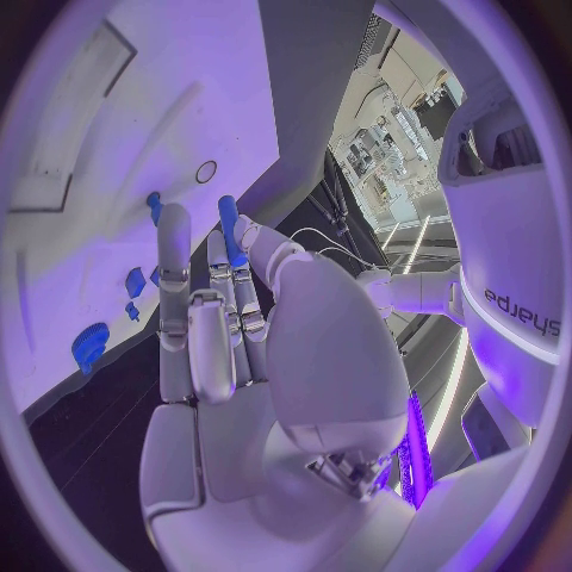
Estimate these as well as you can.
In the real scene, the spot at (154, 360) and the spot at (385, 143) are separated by 394.2 centimetres, point to point.
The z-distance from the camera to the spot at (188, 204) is 14.3 centimetres.
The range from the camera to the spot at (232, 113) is 9.9 centimetres.
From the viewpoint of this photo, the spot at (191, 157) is 10.2 centimetres away.
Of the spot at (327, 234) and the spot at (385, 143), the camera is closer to the spot at (327, 234).
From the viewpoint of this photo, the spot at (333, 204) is 65.9 centimetres away.
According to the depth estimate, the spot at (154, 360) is 69.3 centimetres from the camera.
